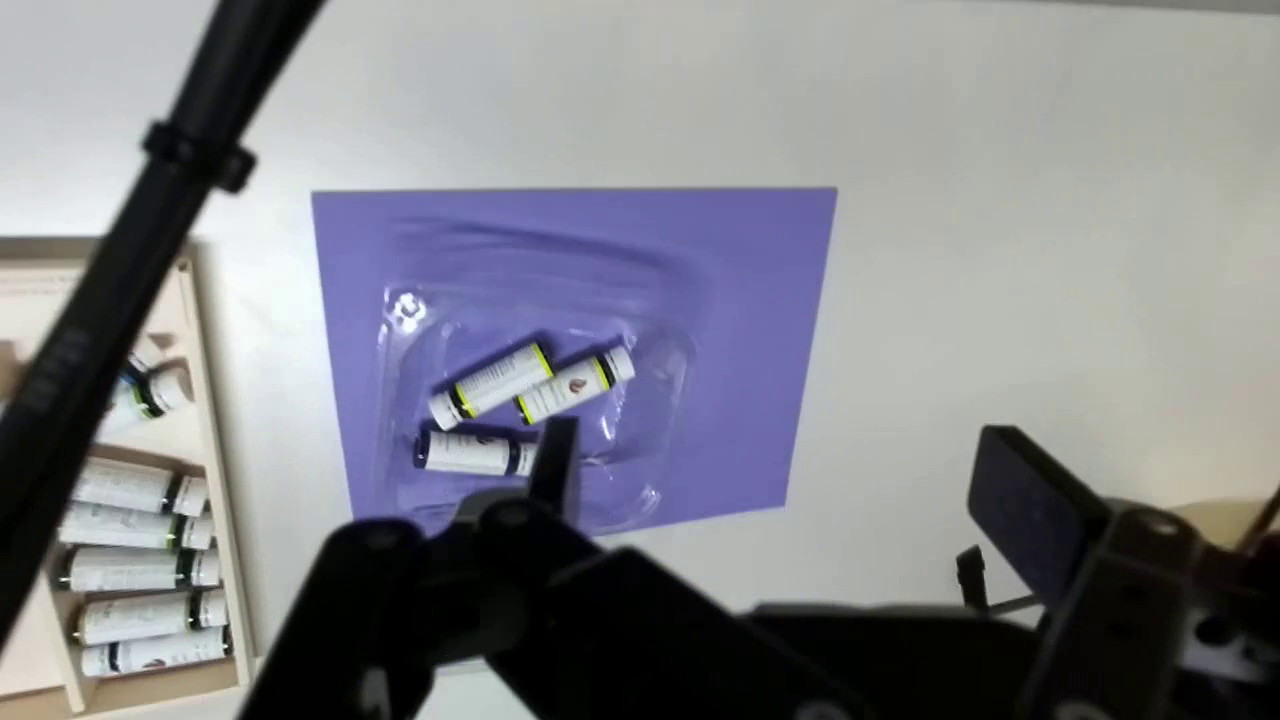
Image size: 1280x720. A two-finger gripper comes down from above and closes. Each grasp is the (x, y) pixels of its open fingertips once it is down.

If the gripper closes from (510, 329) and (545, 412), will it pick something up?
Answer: Yes

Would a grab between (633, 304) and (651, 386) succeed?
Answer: No

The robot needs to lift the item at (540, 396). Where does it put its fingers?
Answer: [[509, 318], [549, 420]]

